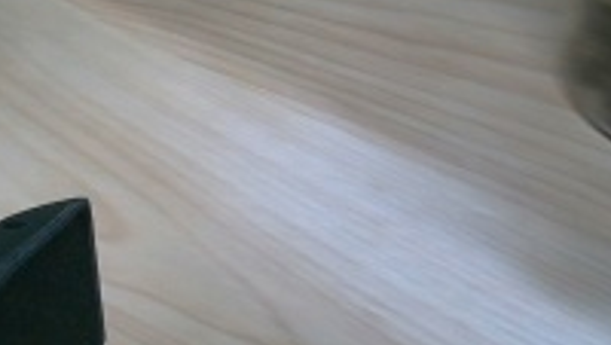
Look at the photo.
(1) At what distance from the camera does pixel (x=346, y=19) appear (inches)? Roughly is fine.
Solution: That's 7 in.
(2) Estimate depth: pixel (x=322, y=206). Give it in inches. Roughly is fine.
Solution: The depth is 6 in.
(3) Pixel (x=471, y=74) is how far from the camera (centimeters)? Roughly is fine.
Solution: Approximately 16 cm.
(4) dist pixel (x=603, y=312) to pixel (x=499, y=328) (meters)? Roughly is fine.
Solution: 0.02 m or so.
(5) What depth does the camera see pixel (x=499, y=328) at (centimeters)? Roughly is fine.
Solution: The depth is 13 cm.
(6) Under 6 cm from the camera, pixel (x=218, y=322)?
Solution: no
